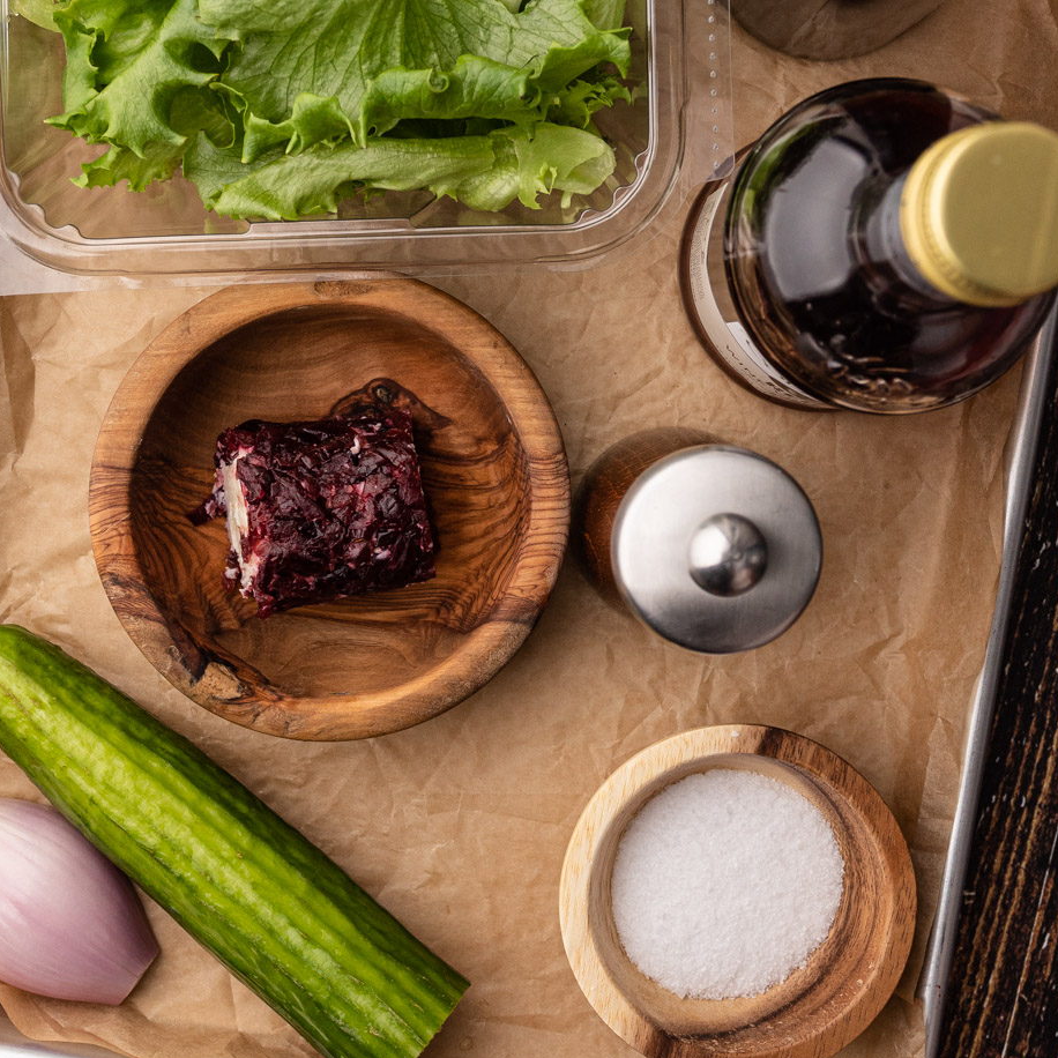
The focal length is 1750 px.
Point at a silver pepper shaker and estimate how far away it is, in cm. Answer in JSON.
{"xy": [701, 542], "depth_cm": 34.3}
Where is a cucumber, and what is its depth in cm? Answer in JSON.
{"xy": [210, 858], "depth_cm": 37.9}
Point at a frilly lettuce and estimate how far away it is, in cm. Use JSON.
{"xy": [333, 16], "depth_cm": 34.1}
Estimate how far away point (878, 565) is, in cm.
40.1
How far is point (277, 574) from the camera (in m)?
0.373
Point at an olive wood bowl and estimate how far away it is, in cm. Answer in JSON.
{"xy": [308, 381], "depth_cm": 40.1}
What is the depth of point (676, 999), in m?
0.380
